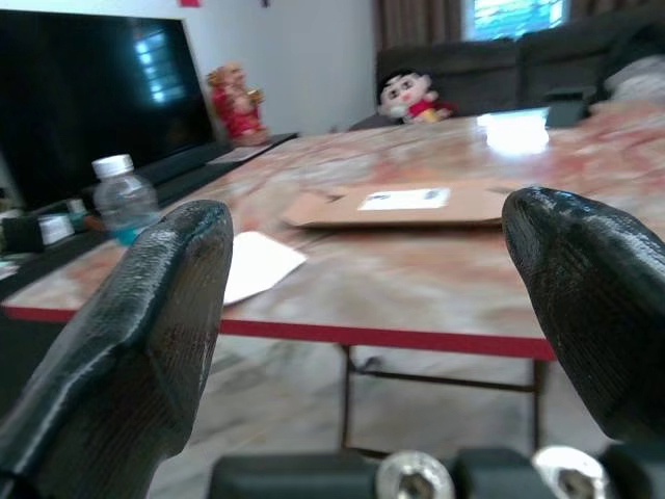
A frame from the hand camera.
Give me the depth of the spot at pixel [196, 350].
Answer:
About 7.2 centimetres
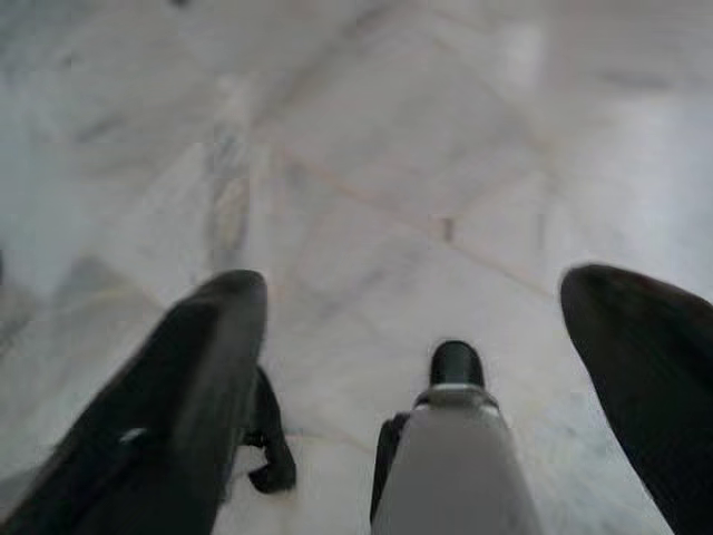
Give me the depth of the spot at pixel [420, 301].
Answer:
About 64.7 centimetres
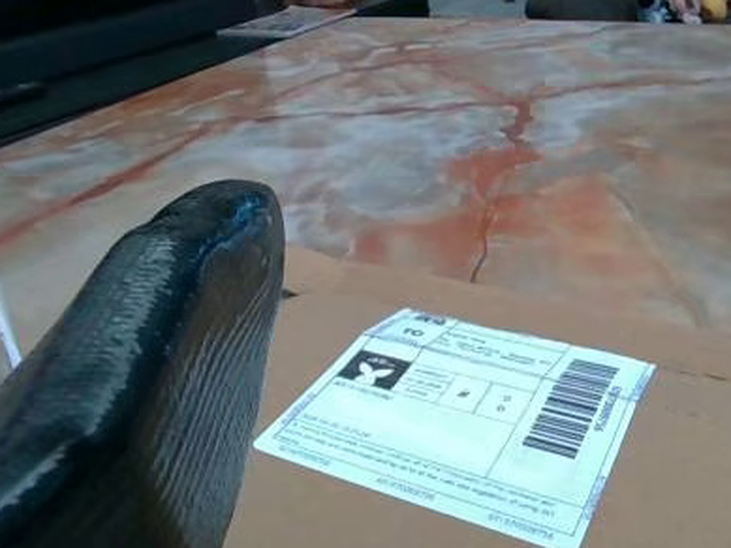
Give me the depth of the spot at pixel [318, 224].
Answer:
About 39.6 centimetres
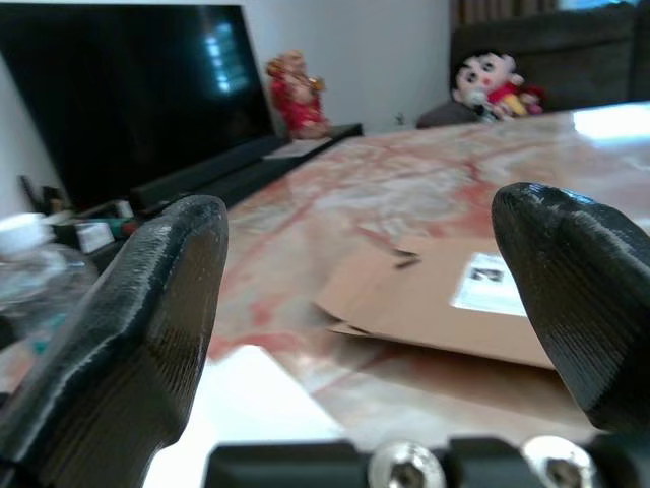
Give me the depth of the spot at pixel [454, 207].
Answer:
About 46.1 centimetres
